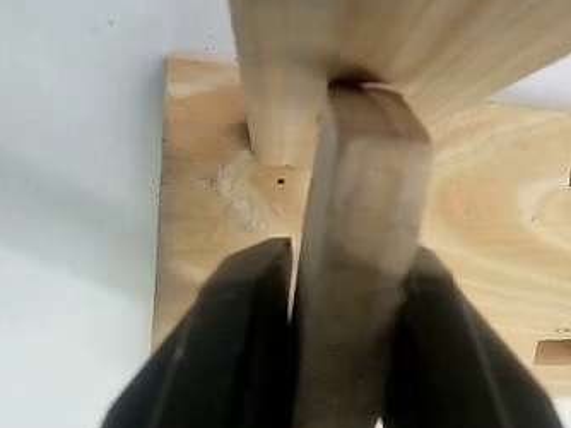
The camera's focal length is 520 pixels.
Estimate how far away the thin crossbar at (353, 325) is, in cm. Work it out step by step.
Real size: about 1.3 cm
Edges: (296, 318), (391, 331)
Apparent size = sqrt((391 - 296)^2 + (331 - 318)^2) = 96 px
Distance = focal length * real size / apparent size = 520 * 1.3 / 96 = 7.0 cm
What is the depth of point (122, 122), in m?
0.168
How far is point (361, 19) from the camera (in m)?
0.069
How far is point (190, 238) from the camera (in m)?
0.160
